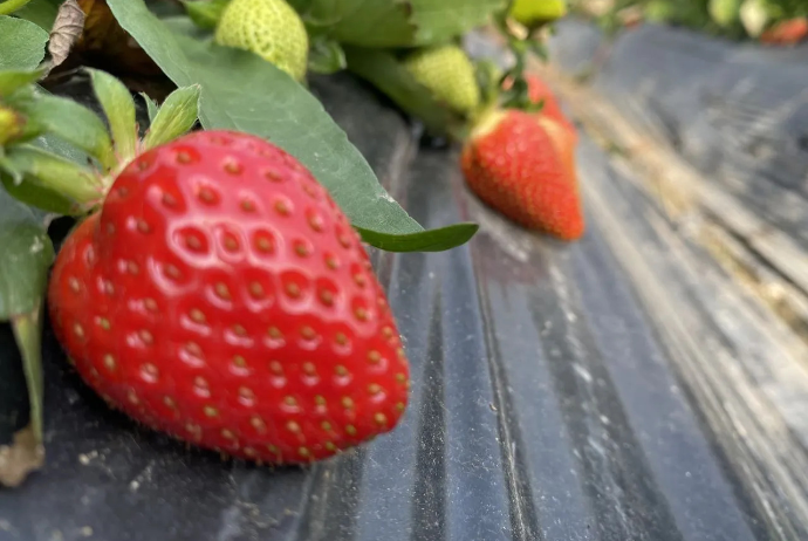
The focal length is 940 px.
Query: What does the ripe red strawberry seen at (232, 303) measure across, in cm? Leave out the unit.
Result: 3.6
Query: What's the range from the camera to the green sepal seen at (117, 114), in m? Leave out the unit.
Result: 0.120
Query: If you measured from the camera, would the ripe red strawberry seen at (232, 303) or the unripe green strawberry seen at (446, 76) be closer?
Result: ripe red strawberry
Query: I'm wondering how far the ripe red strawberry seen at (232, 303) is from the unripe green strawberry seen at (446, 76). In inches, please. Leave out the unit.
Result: 6.1
